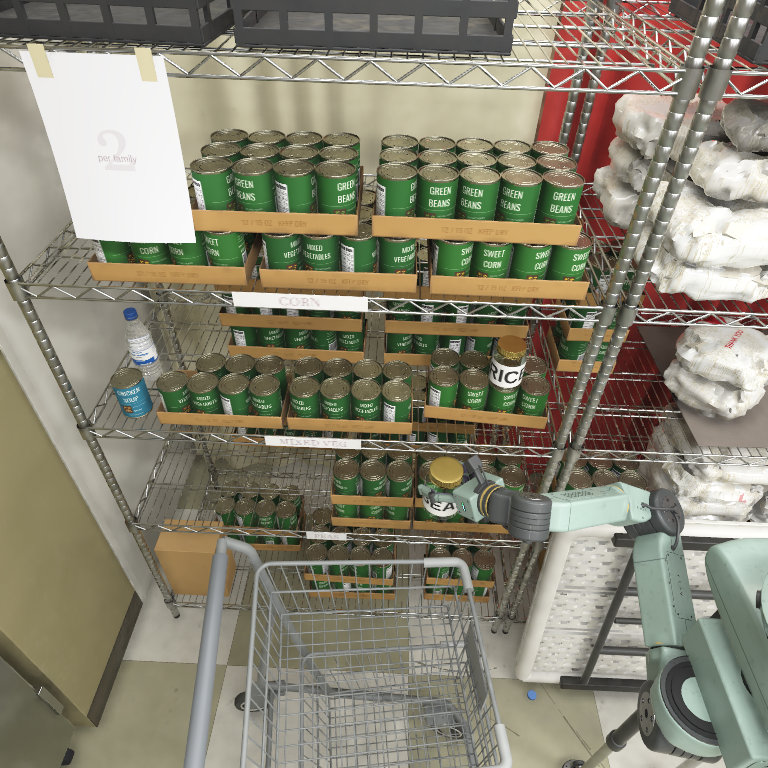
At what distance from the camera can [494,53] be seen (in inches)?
33.81

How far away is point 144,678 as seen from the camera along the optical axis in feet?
6.427

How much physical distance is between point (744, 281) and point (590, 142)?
732 millimetres

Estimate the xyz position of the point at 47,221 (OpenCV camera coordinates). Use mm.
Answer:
(-878, -424, 1473)

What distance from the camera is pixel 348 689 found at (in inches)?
70.03

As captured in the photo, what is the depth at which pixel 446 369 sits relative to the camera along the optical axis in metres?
1.445

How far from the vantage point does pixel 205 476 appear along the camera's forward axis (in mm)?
2609

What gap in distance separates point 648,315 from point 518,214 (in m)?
1.012

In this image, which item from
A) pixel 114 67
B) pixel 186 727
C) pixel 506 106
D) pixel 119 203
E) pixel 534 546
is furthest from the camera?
pixel 186 727

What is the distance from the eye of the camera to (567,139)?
1474 millimetres

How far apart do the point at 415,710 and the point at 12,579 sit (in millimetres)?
1301

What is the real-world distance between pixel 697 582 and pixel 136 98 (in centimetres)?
185.1

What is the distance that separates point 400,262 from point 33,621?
1.344m

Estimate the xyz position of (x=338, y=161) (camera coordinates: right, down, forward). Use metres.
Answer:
(-0.085, -0.417, 1.057)

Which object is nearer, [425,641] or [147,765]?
[147,765]

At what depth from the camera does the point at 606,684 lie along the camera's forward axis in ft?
6.311

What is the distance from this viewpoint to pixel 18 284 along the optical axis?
1128 mm

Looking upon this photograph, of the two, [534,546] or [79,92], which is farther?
[534,546]

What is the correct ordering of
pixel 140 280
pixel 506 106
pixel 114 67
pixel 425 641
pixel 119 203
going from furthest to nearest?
1. pixel 425 641
2. pixel 506 106
3. pixel 140 280
4. pixel 119 203
5. pixel 114 67

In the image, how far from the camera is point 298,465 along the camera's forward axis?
267.0cm

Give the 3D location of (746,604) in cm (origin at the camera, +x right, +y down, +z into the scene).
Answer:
(53.0, 32.2, 82.5)

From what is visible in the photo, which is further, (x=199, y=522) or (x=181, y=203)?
(x=199, y=522)

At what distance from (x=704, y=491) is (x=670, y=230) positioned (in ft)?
2.708
